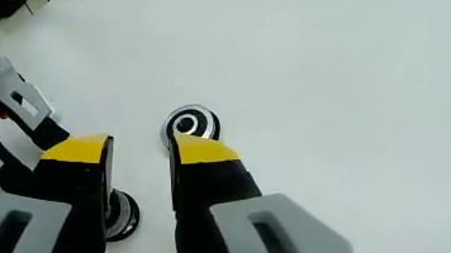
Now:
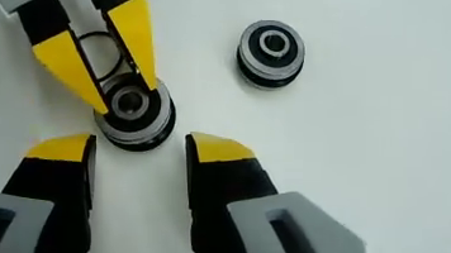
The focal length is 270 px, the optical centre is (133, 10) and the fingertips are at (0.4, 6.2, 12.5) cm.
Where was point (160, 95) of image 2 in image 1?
[118, 196]
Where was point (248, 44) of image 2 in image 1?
[167, 133]
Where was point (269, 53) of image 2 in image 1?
[182, 134]
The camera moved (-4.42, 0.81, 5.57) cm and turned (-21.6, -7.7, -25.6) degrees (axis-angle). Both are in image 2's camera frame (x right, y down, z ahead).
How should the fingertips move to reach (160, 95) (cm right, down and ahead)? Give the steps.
In image 1: (118, 196)
Lens distortion: too large to triangulate
Depth by eye ≈ 13.3 cm
Right of the camera ≈ 1.4 cm
Down from the camera ≈ 4.4 cm
Offset = (right, down, depth) − fingertips = (1.4, 4.4, 13.3) − (0.4, 6.2, 12.5) = (1.0, -1.8, 0.8) cm
Between the fingers? maybe
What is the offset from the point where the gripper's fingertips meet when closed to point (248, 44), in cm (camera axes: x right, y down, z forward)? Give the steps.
In image 1: (167, 133)
Lens distortion: too large to triangulate
Depth by eye ≈ 14.6 cm
Right of the camera ≈ 6.7 cm
Down from the camera ≈ 2.0 cm
Offset = (right, down, depth) − fingertips = (6.7, 2.0, 14.6) − (0.4, 6.2, 12.5) = (6.3, -4.2, 2.1) cm
Between the fingers? no
